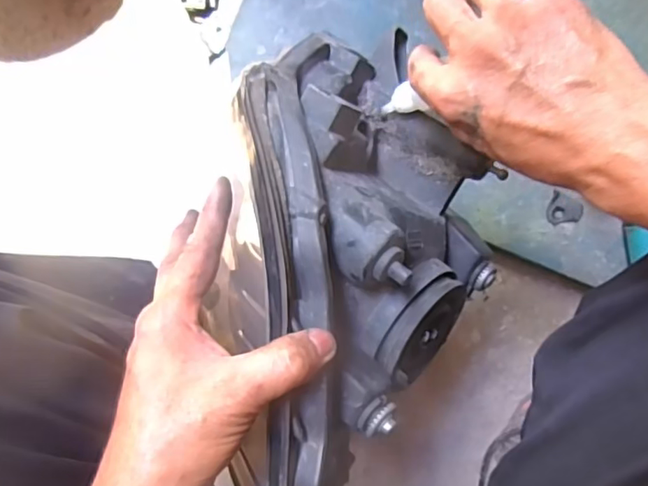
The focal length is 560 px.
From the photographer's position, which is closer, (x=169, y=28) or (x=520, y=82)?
(x=520, y=82)

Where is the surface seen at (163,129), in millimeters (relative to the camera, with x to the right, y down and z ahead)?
(-188, -133, 680)

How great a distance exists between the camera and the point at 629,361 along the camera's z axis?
30.2 cm

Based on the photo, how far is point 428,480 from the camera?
64.3 cm

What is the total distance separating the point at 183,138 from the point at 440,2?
44.7cm

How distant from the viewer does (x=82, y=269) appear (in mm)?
410

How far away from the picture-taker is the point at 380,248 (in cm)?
30.5

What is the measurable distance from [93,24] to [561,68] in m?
0.573

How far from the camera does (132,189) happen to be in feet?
2.275

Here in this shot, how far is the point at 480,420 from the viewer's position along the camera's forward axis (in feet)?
2.122

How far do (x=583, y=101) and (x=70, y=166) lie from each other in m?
0.591

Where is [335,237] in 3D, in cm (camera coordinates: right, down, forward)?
(0.7, -0.3, 31.4)

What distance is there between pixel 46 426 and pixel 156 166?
1.546 feet

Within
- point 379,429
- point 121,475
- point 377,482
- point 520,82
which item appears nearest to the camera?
point 121,475

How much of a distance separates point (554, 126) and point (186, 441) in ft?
0.733

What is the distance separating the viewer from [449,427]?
0.644 meters

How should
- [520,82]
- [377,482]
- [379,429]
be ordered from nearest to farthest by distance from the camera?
[520,82] < [379,429] < [377,482]

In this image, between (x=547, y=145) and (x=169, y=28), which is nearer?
(x=547, y=145)

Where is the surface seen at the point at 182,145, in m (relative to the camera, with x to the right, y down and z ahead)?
(-0.170, -0.116, 0.690)

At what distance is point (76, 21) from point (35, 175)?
0.602 ft

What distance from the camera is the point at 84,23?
2.194 ft

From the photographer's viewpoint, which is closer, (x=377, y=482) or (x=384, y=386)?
(x=384, y=386)

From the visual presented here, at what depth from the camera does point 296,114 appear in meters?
0.323
